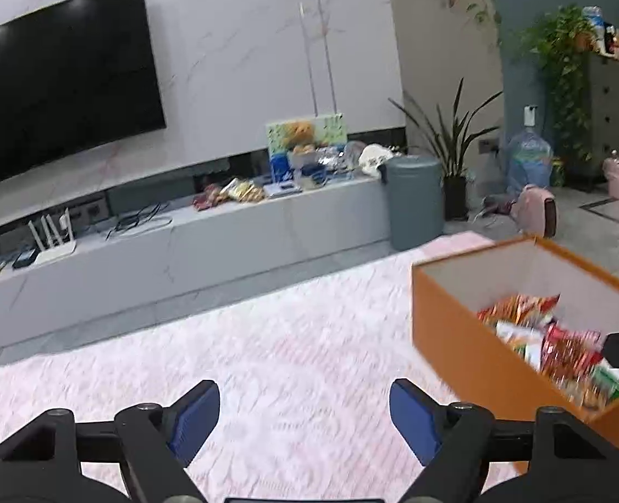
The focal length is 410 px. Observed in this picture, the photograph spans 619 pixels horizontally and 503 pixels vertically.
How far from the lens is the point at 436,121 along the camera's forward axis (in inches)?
80.97

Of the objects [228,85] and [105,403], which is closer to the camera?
[105,403]

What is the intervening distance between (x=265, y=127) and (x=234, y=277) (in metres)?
0.709

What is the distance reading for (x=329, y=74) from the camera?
1861 millimetres

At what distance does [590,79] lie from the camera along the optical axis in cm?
200.8

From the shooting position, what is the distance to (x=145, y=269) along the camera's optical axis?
1.610 metres

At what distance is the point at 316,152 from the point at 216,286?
745 millimetres

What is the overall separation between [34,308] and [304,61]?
5.413 feet

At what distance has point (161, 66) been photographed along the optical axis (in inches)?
62.42

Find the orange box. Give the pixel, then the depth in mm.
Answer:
(468, 357), 373 mm

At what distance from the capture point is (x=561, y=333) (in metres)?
0.422

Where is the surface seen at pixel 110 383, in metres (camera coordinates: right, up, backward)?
(-0.288, -0.185, -0.521)

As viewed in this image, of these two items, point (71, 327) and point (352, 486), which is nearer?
point (352, 486)

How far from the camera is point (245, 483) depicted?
0.348m

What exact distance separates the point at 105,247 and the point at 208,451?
4.455ft

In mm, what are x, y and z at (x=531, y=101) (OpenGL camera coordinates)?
(1434, 1008, -2268)

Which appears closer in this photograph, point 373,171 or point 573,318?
point 573,318

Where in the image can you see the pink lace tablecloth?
[281, 363]

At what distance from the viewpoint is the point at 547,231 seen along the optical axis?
5.481 ft
